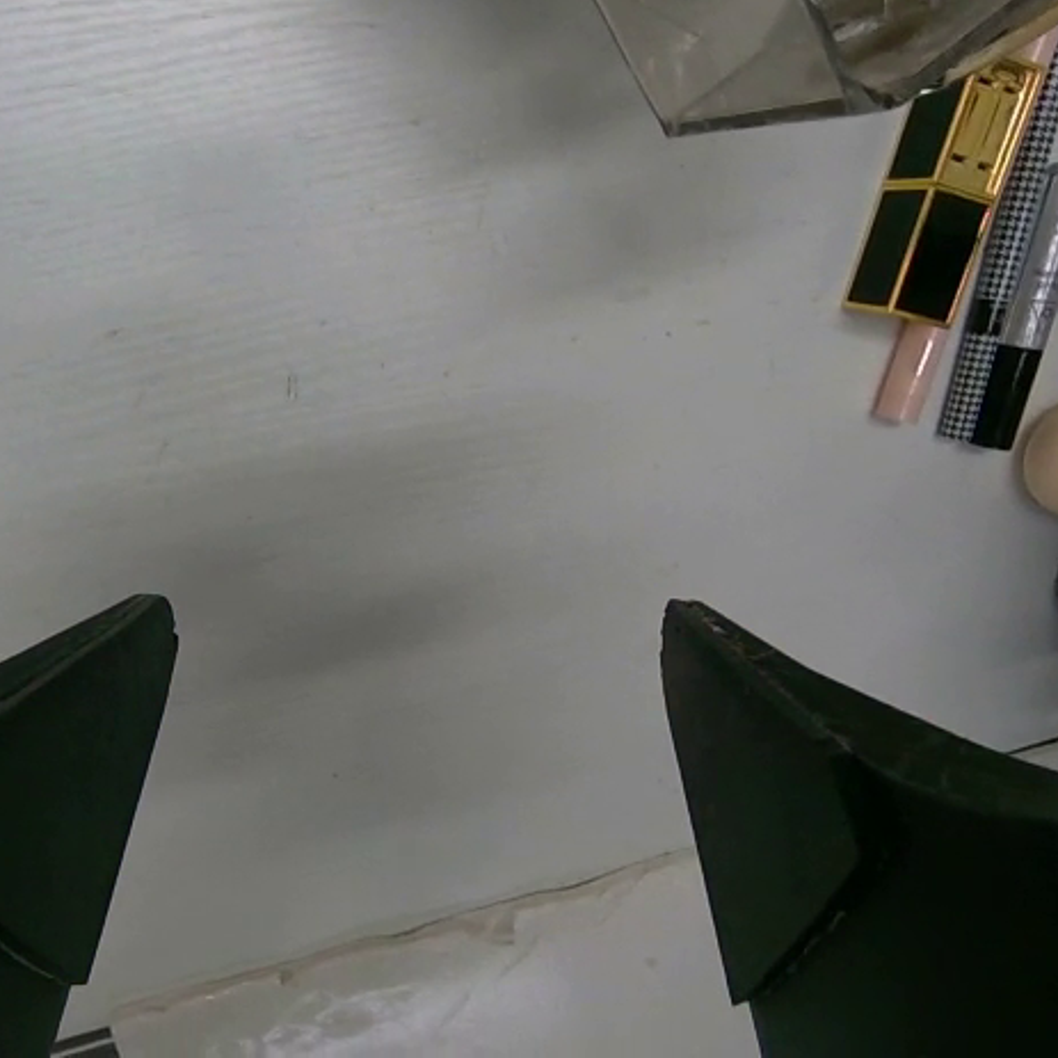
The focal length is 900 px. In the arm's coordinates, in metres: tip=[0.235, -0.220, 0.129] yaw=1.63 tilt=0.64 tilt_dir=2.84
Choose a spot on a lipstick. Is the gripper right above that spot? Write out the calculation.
Lipstick: pixel (942, 190)
Where the gripper would land: (325, 462)
Gap right in the image: about 0.175 m
Gap up in the image: about 0.075 m
Image right, in the arm's axes = (cos(yaw), sin(yaw)) = (cos(1.63), sin(1.63)) = (-0.059, 0.998)
Image up, in the arm's axes = (-sin(yaw), cos(yaw)) = (-0.998, -0.059)
Move = gap right * image right + gap up * image up = 0.175 * (-0.059, 0.998) + 0.075 * (-0.998, -0.059) = (-0.085, 0.170) m
Goal = tip + move = (0.235, -0.220) + (-0.085, 0.170) = (0.150, -0.050) m
Distance to move = sqrt((-0.085)^2 + 0.170^2) = 0.190 m
Lined up (within 0.02 m)? 0.190 >= 0.02, so no
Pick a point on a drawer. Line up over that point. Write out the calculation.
Drawer: pixel (805, 42)
Where the gripper would land: (325, 462)
Gap right in the image: about 0.052 m
Gap up in the image: about 0.086 m
Image right, in the arm's axes = (cos(yaw), sin(yaw)) = (cos(1.63), sin(1.63)) = (-0.059, 0.998)
Image up, in the arm's axes = (-sin(yaw), cos(yaw)) = (-0.998, -0.059)
Move = gap right * image right + gap up * image up = 0.052 * (-0.059, 0.998) + 0.086 * (-0.998, -0.059) = (-0.089, 0.047) m
Goal = tip + move = (0.235, -0.220) + (-0.089, 0.047) = (0.146, -0.173) m
Distance to move = sqrt((-0.089)^2 + 0.047^2) = 0.101 m
Lined up before the move (within 0.02 m)? 0.101 >= 0.02, so no
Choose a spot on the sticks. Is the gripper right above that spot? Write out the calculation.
Sticks: pixel (1015, 259)
Where the gripper would land: (325, 462)
Gap right in the image: about 0.218 m
Gap up in the image: about 0.056 m
Image right, in the arm's axes = (cos(yaw), sin(yaw)) = (cos(1.63), sin(1.63)) = (-0.059, 0.998)
Image up, in the arm's axes = (-sin(yaw), cos(yaw)) = (-0.998, -0.059)
Move = gap right * image right + gap up * image up = 0.218 * (-0.059, 0.998) + 0.056 * (-0.998, -0.059) = (-0.069, 0.214) m
Goal = tip + move = (0.235, -0.220) + (-0.069, 0.214) = (0.166, -0.006) m
Distance to move = sqrt((-0.069)^2 + 0.214^2) = 0.225 m
Lined up (within 0.02 m)? 0.225 >= 0.02, so no
